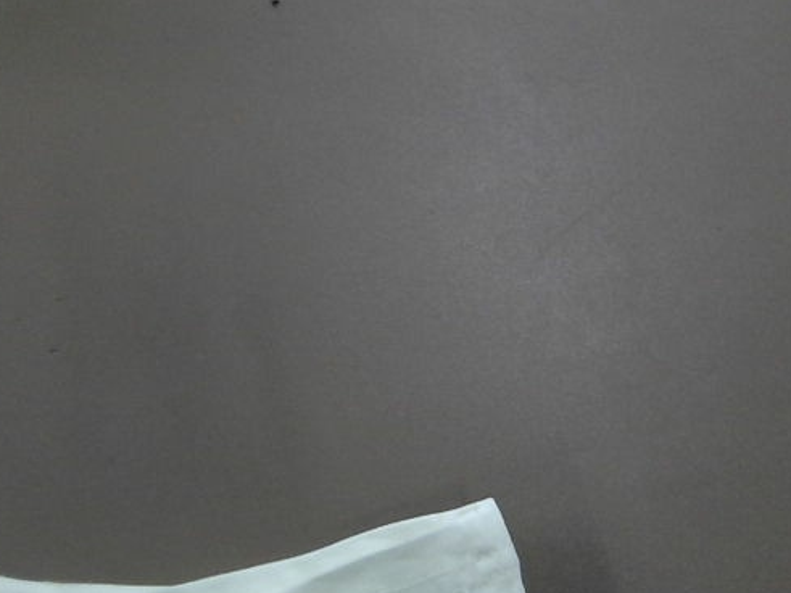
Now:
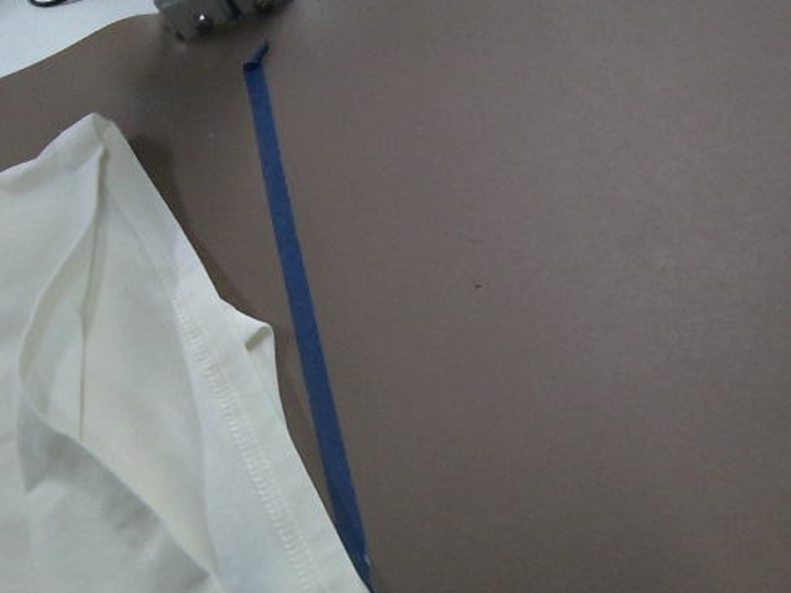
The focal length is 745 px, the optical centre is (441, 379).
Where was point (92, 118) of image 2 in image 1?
out of view
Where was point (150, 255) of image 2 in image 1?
out of view
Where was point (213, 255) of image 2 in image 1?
out of view
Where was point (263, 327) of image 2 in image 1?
out of view
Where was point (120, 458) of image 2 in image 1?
out of view
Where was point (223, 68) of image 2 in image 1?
out of view
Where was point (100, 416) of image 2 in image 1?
out of view
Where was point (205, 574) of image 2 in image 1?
out of view
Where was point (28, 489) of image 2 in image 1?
out of view
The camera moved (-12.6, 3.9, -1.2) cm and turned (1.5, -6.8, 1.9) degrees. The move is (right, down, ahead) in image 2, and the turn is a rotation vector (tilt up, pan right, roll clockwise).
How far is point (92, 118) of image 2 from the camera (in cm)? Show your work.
In image 1: out of view, so can't triangulate
Estimated depth ≈ 36.7 cm
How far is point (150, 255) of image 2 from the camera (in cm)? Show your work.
In image 1: out of view, so can't triangulate
Estimated depth ≈ 34.4 cm
